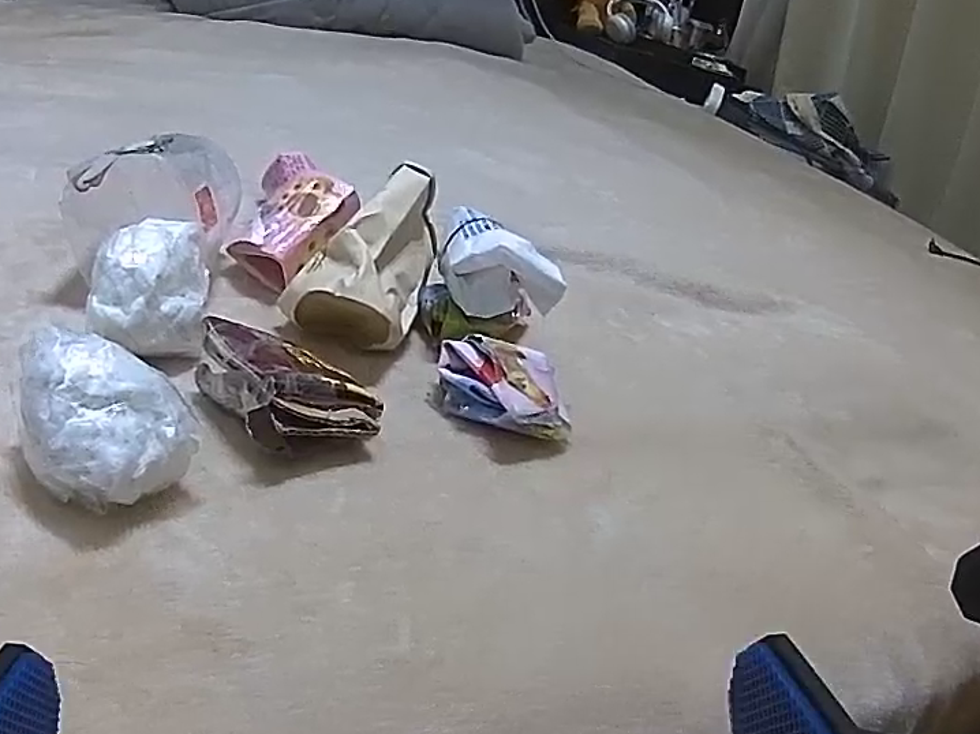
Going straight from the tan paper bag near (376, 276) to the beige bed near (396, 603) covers 0.150 meters.
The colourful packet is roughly 0.052 meters across.
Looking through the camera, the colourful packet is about 0.331 meters away.
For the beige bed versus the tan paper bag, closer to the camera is the beige bed.
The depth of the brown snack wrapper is 0.279 meters.
